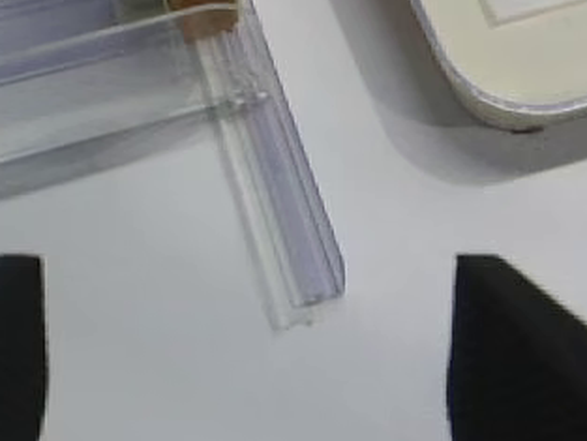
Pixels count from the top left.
Q: What's the distance to the tray seen at (458, 10) from the camera position? In metres, please. Reply in plain English.
A: The estimated depth of the tray seen at (458, 10) from the camera is 0.338 metres.
Q: Check whether the distance from the camera to the spot at pixel (169, 128) is below 0.2 metres. Yes or no?
A: no
Q: how far away is the spot at pixel (175, 107) from the camera in this shot
In metres, please. Reply in plain English.
A: The spot at pixel (175, 107) appears at a camera distance of 0.325 metres.
Q: what is distance of the spot at pixel (199, 126) to the camera
In metres, please. Reply in plain English.
A: The z-distance from the camera to the spot at pixel (199, 126) is 0.322 metres.
